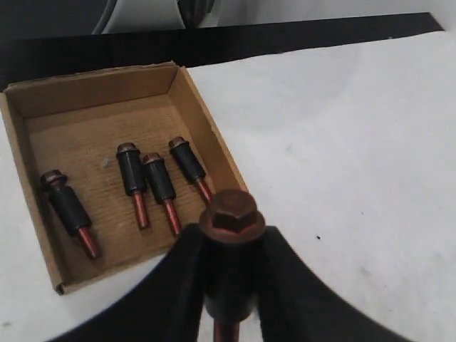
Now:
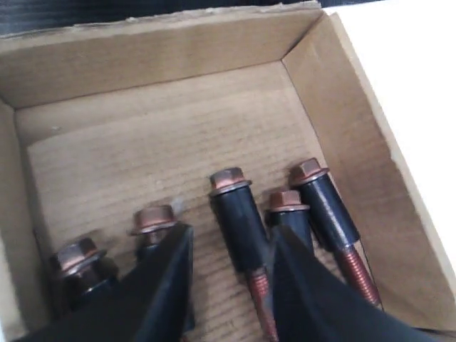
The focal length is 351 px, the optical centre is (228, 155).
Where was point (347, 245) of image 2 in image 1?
[195, 176]
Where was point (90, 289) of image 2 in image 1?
[58, 189]
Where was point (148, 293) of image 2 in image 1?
on the gripper
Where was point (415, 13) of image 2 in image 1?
[256, 66]
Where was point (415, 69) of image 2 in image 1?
[254, 96]
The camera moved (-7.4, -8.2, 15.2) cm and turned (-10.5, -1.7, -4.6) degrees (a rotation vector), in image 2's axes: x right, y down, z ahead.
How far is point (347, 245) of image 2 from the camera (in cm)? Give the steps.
In image 1: (195, 176)
Lens distortion: small
Corrected for the turn = (195, 176) rotated by (10.5, 1.7, 4.6) degrees = (206, 109)
Parallax in x = 206 − 347 = -141 px
Pixels from centre = 206 − 228 = -22 px
Depth = (focal length × move right − pixels from centre × move ahead) / parallax = (351 × (-7.4) − (-22) × 15.2) / (-141) = (-2597.4 − (-334.4)) / (-141) = -2263 / (-141) = 16.0 cm
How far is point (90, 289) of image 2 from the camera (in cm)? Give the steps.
In image 1: (58, 189)
Lens distortion: small
Corrected for the turn = (58, 189) rotated by (10.5, 1.7, 4.6) degrees = (71, 111)
Parallax in y = 111 − 289 = -178 px
Pixels from centre = 111 − 155 = -44 px
Depth = (focal length × move down − pixels from centre × move ahead) / parallax = (351 × (-8.2) − (-44) × 15.2) / (-178) = (-2878.2 − (-668.8)) / (-178) = -2209.4 / (-178) = 12.4 cm
